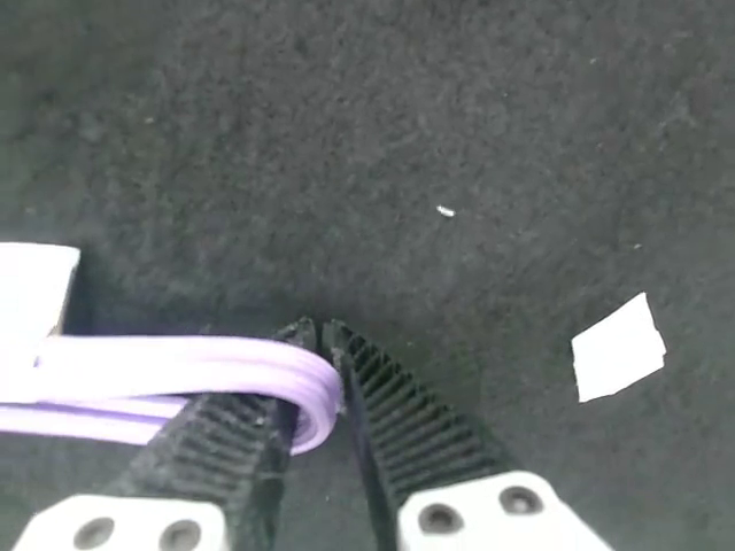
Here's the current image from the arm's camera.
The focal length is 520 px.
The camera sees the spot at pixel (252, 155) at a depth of 10.6 centimeters.
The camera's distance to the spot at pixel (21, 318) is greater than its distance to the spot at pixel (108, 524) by 2.6 centimeters.
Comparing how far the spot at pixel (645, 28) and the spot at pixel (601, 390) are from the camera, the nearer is the spot at pixel (645, 28).
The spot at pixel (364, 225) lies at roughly 11.3 centimeters from the camera.
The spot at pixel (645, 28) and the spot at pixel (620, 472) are 11.4 centimeters apart.
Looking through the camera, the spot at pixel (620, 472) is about 14.6 centimeters away.
